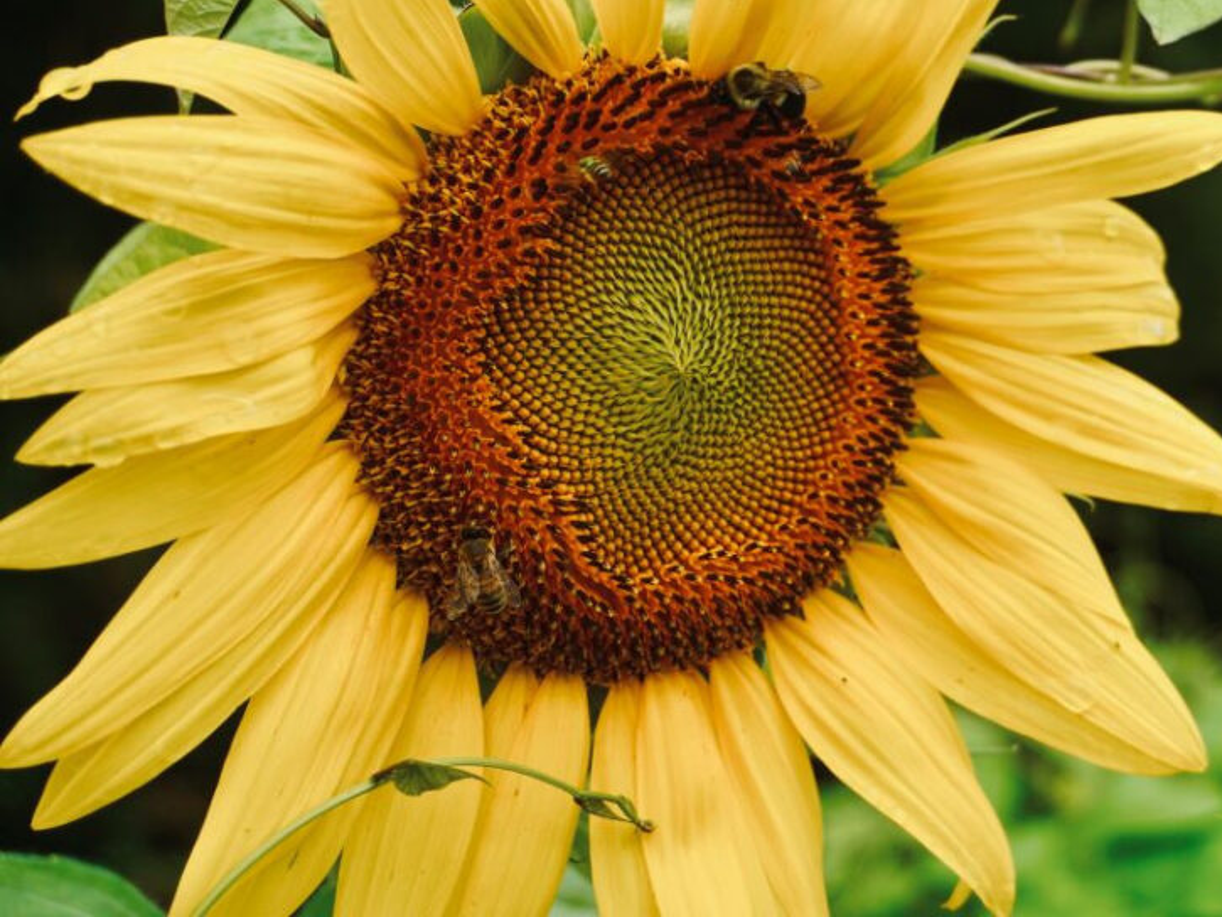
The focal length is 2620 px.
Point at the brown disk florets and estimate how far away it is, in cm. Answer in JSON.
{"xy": [629, 375], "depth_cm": 47.5}
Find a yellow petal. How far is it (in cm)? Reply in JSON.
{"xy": [248, 90], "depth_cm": 40.9}
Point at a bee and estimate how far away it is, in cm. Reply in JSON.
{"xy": [767, 90], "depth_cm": 45.2}
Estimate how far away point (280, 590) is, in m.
0.431
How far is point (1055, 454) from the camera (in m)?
0.481
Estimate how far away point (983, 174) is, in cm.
46.5
